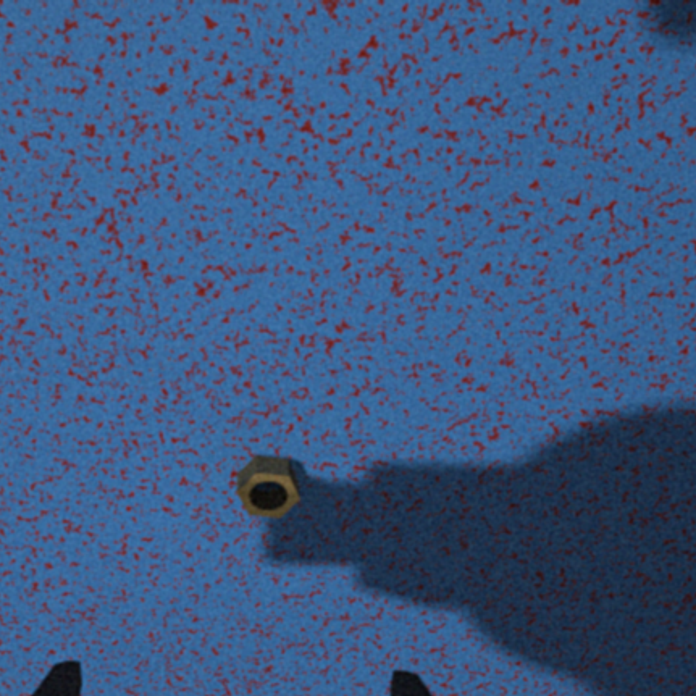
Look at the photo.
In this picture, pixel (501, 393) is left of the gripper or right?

right

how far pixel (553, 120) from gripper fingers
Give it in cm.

8.6 cm

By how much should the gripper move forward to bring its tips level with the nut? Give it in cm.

4.8 cm

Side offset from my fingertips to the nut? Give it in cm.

right: 0.5 cm

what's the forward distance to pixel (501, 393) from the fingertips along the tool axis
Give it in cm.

5.1 cm

